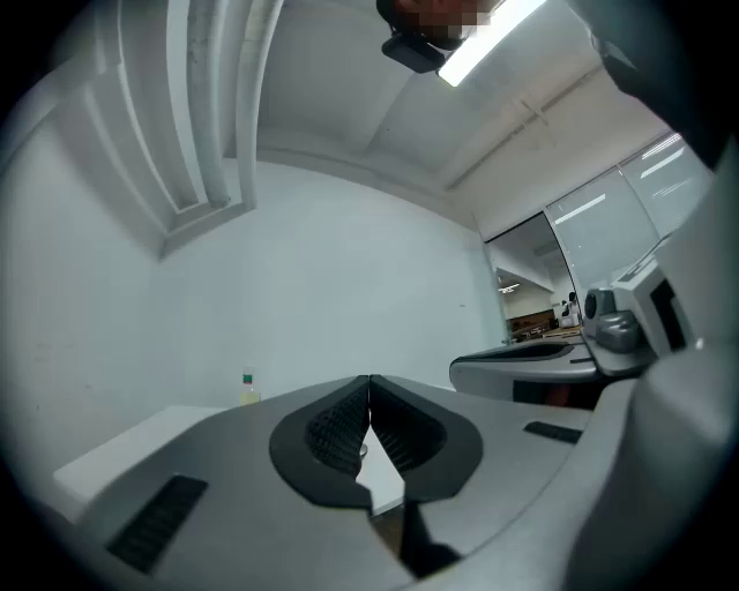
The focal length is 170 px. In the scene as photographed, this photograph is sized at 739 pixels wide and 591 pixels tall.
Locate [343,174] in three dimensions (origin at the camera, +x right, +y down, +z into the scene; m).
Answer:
(-0.276, -1.225, 1.594)

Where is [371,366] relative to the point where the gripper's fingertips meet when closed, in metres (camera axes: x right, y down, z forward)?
(-0.002, 0.400, 0.915)

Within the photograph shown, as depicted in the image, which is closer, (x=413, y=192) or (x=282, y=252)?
(x=282, y=252)

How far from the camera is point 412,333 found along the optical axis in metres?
1.236

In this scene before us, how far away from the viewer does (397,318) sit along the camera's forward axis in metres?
1.211

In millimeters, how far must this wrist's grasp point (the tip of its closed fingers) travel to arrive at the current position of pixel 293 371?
900

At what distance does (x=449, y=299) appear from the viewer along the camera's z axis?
1.521 m

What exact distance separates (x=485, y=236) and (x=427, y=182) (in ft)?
3.869

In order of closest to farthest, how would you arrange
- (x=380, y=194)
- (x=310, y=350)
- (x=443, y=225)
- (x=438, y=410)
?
1. (x=438, y=410)
2. (x=310, y=350)
3. (x=380, y=194)
4. (x=443, y=225)

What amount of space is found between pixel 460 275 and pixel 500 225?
47.76 inches

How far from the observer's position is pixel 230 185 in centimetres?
91.3

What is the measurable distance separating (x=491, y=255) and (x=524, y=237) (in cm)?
85.5

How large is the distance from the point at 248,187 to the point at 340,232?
25.81 inches

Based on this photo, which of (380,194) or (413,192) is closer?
(380,194)

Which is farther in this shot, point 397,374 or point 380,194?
point 380,194

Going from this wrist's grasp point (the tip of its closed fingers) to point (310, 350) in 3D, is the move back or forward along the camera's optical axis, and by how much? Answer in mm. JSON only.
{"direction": "forward", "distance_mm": 788}

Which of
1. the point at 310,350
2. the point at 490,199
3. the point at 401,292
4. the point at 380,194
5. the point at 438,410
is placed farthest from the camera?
the point at 490,199

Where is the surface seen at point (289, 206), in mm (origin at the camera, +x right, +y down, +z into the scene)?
(-562, -606, 1077)

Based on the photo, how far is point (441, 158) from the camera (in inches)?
86.43

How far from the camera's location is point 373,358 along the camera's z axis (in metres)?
1.047

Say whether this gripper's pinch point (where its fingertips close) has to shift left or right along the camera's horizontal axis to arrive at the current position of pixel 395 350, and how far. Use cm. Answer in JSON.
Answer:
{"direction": "right", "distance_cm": 16.2}

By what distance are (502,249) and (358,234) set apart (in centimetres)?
259.8

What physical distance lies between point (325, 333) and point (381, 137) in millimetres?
2440

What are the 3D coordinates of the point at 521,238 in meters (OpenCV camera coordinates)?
(2.444, -0.886, 2.236)

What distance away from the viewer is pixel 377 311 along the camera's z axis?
1155mm

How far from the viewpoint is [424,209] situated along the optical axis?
1.782 meters

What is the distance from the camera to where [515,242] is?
233.8 centimetres
